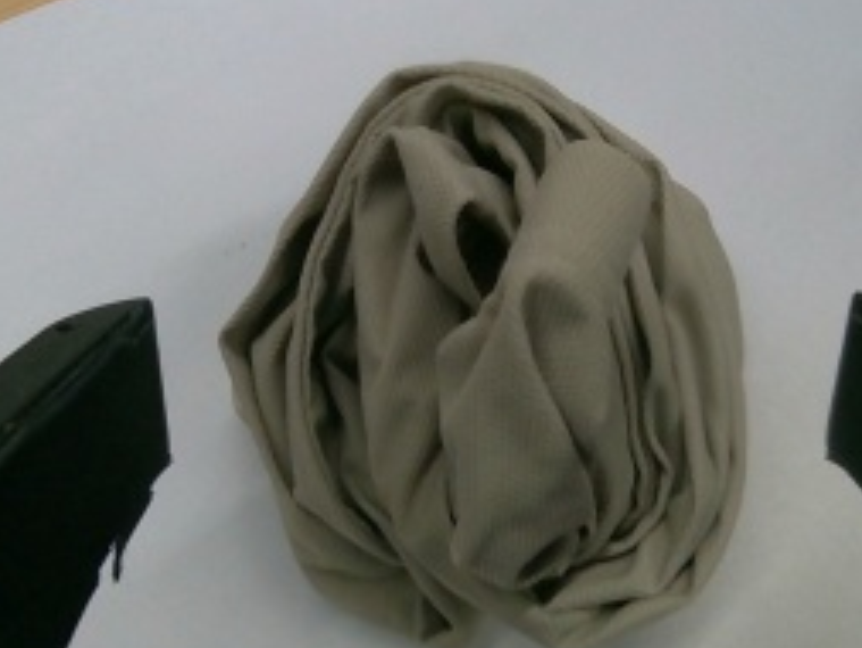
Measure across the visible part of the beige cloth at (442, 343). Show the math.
Physical span ≈ 11.4 cm
Edge pixels: (279, 238), (730, 527)
Apparent span = √((730 - 279)² + (527 - 238)²) = 536 px
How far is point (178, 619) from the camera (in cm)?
18.6
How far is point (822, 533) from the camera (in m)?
0.197
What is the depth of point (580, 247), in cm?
9.9
